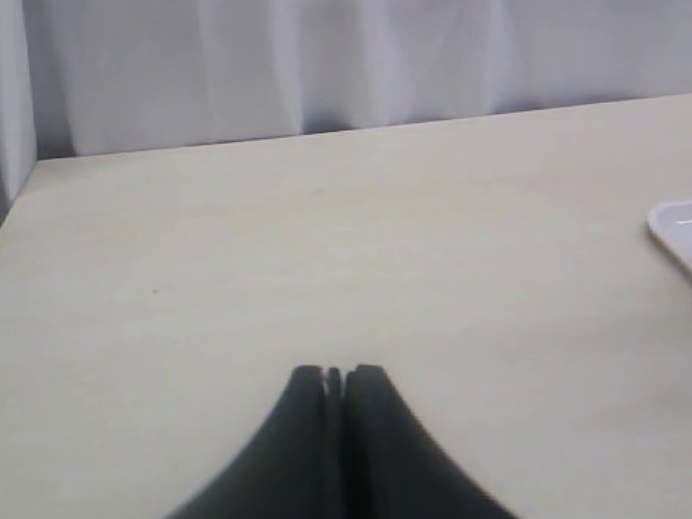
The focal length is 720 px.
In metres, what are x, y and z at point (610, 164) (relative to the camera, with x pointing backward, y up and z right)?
(-0.583, 0.076, 0.213)

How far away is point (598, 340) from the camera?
0.402 meters

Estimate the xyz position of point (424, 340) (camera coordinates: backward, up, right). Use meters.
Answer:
(-0.416, -0.047, 0.045)

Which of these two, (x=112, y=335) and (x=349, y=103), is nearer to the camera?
(x=112, y=335)

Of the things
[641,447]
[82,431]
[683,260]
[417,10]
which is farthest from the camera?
[417,10]

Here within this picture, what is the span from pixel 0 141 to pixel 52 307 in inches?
8.32

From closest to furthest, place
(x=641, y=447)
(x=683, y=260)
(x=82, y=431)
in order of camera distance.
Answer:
(x=641, y=447)
(x=82, y=431)
(x=683, y=260)

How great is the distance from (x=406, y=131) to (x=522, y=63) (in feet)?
0.408

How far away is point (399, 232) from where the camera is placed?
0.524 meters

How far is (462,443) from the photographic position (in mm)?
347

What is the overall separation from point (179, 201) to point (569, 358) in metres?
0.343

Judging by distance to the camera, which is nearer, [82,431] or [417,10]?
[82,431]

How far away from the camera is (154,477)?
35.1 centimetres

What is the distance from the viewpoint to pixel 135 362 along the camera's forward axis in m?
0.427

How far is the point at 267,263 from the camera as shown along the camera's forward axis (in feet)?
1.652

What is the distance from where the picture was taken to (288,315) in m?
0.450

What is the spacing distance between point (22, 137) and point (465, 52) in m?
0.403

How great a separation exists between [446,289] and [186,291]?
0.172m

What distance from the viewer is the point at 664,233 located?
1.564ft

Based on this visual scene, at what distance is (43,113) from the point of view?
0.669 meters

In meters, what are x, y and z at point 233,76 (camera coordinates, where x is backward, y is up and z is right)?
(-0.653, 0.165, -0.101)

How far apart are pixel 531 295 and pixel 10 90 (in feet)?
1.525

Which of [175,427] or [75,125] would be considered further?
[75,125]
